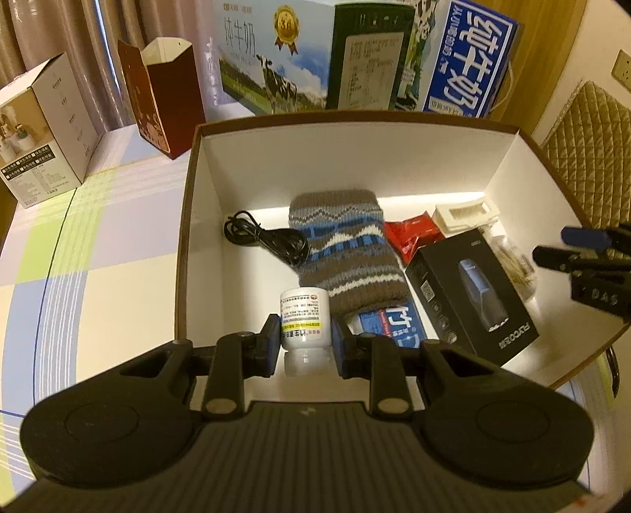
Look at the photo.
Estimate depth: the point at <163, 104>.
approx. 29 centimeters
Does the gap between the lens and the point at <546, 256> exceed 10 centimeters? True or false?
true
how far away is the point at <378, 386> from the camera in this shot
approx. 7 centimeters
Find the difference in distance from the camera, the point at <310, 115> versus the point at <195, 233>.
approx. 4 centimeters
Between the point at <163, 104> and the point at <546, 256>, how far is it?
approx. 42 centimeters
